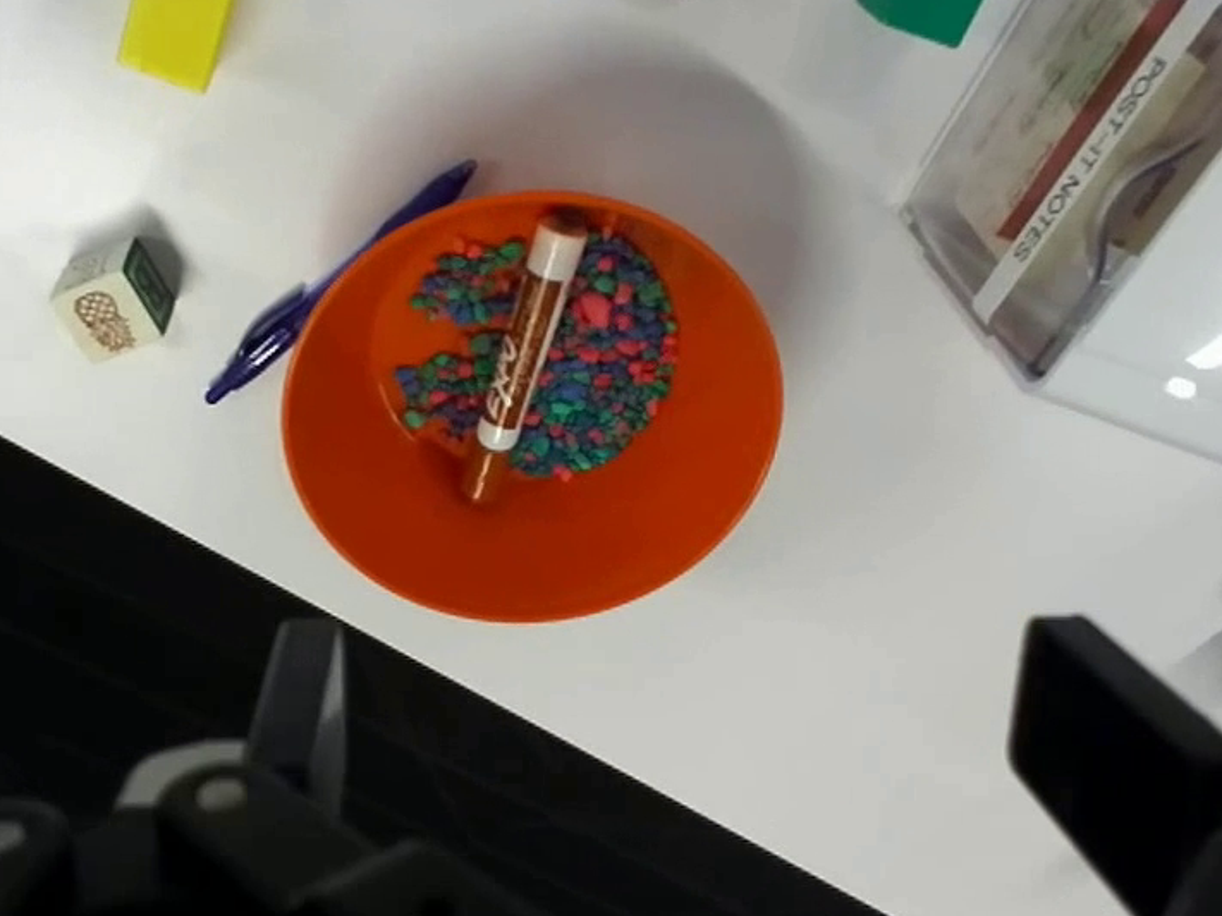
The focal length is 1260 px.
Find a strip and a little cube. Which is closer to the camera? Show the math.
Strip: at (1102, 140), depth ~ 35.1 cm
Little cube: at (117, 299), depth ~ 44.9 cm
Depths: 35.1 < 44.9
Answer: strip
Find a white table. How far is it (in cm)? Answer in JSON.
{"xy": [920, 605], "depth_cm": 57.6}
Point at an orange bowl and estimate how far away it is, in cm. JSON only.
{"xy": [526, 564], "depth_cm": 50.5}
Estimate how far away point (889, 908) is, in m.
0.713
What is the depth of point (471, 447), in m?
0.507
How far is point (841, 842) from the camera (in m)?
0.676
